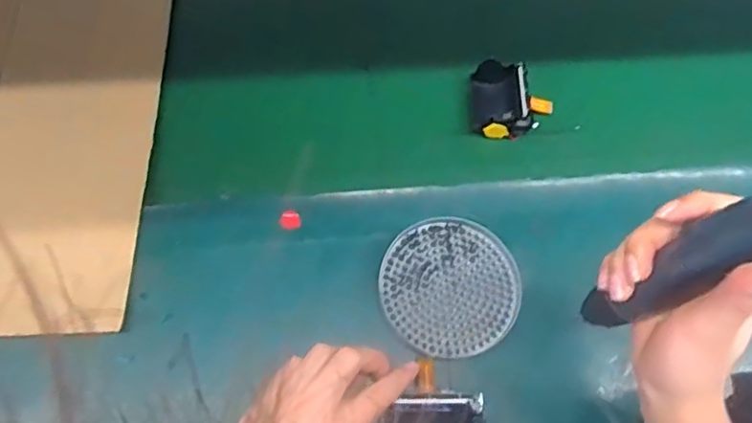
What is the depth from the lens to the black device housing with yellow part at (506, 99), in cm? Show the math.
Edges: (468, 106), (553, 106)
Physical size across the line of sight ≈ 8.1 cm
Size in the image = 553 − 468 = 85 px
Focal length ≈ 560 px
Depth = focal length × physical size / size in the image = 560 × 8.1 / 85 = 53.4 cm
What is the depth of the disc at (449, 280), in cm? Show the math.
Edges: (377, 288), (522, 288)
Physical size across the line of sight ≈ 12.0 cm
Size in the image = 522 − 377 = 145 px
Depth = focal length × physical size / size in the image = 560 × 12.0 / 145 = 46.3 cm
